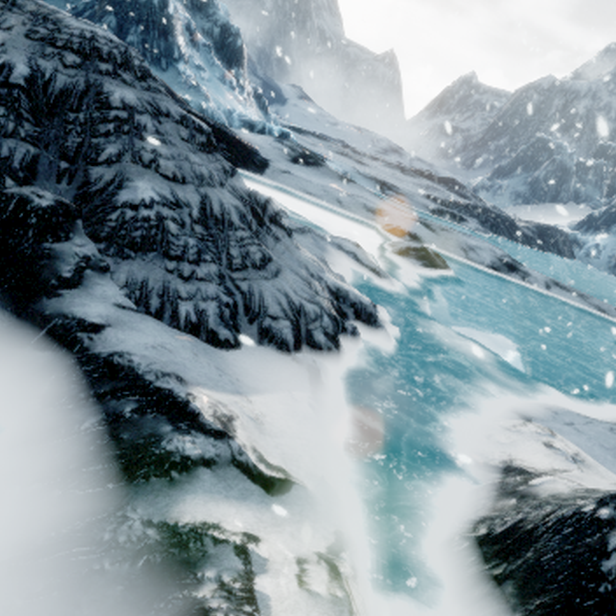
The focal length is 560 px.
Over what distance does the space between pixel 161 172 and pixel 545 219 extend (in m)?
40.4

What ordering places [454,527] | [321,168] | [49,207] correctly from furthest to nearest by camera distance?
[321,168] → [49,207] → [454,527]

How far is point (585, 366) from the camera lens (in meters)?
7.95

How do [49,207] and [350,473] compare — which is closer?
[350,473]

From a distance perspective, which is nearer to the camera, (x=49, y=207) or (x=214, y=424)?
(x=214, y=424)

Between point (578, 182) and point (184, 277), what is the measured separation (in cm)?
4883

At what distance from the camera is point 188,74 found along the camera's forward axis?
1613 cm

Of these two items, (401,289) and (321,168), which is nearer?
(401,289)

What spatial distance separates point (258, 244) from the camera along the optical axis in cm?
429

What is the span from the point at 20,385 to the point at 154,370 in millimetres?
552

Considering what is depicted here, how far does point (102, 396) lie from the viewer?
8.28 ft

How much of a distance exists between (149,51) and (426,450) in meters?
15.1

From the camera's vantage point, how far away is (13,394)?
259 centimetres

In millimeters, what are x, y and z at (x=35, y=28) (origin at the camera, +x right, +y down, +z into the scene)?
(-1905, -1997, 4307)

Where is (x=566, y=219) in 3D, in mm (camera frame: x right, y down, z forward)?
(18974, -6463, 38808)

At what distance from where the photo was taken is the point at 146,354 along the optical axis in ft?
9.36

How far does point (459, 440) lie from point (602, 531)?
153 centimetres

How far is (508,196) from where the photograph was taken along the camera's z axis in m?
43.5

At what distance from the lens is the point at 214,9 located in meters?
20.0

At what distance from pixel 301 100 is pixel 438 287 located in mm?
66394

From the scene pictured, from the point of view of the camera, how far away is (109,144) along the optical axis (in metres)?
4.02

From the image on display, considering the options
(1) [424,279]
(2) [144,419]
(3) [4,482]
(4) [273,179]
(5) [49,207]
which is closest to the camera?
(3) [4,482]

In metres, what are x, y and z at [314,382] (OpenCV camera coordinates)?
(0.06, 0.46, 3.52)
